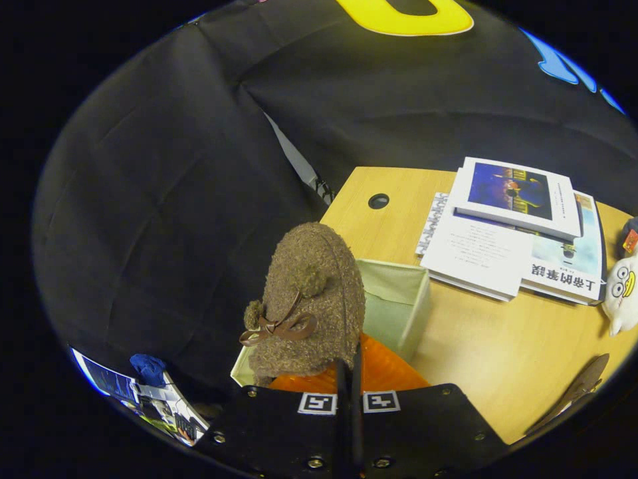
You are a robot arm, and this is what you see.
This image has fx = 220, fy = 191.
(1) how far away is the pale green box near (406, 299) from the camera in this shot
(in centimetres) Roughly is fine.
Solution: 33
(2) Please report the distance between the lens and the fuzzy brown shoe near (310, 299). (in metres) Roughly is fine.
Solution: 0.12
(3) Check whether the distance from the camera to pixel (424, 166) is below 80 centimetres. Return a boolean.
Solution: true
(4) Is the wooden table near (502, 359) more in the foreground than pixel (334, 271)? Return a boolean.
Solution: false
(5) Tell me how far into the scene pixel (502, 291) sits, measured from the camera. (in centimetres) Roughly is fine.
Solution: 22
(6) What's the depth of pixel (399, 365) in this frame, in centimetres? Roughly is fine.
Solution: 9
